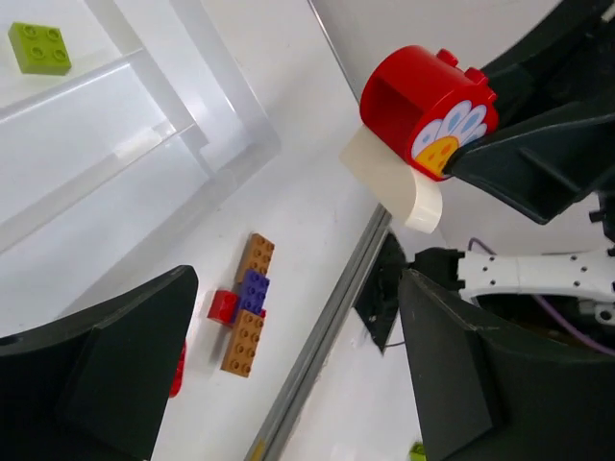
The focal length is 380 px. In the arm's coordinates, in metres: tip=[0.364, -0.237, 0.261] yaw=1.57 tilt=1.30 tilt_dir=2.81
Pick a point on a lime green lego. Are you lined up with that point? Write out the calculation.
Lime green lego: at (39, 48)
Going straight down, the gripper lands at: (72, 304)
Error right in the image: about -0.061 m
Error up in the image: about 0.192 m
Image right, in the arm's axes = (cos(yaw), sin(yaw)) = (cos(1.57), sin(1.57)) = (0.001, 1.000)
Image up, in the arm's axes = (-sin(yaw), cos(yaw)) = (-1.000, 0.001)
Move = error right * image right + error up * image up = -0.061 * (0.001, 1.000) + 0.192 * (-1.000, 0.001) = (-0.192, -0.061) m
New position = tip + move = (0.364, -0.237) + (-0.192, -0.061) = (0.172, -0.298) m
Length of the move = sqrt((-0.192)^2 + (-0.061)^2) = 0.201 m
Lined up (within 0.02 m)? 0.201 >= 0.02, so no
